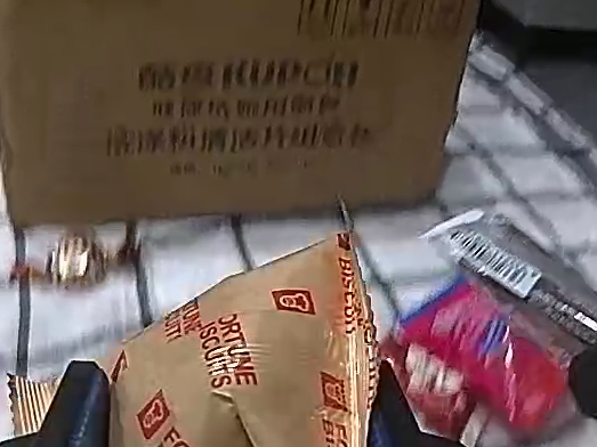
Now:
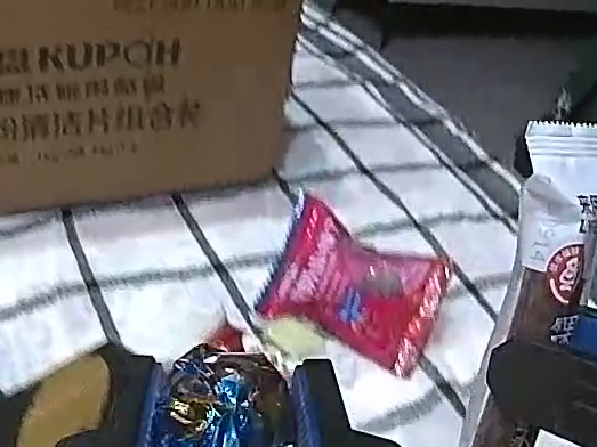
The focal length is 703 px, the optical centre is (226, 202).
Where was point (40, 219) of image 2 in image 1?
[210, 226]
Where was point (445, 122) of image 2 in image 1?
[592, 153]
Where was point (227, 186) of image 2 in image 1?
[389, 205]
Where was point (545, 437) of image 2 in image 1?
out of view
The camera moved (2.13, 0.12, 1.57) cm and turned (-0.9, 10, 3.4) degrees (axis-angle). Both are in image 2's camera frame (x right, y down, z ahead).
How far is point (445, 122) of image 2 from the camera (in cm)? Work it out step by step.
Same point in image 1: (592, 153)
Lens distortion: too large to triangulate
Depth ≈ 47.1 cm
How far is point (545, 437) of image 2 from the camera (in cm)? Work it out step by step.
Same point in image 1: out of view, so can't triangulate
Depth ≈ 26.6 cm
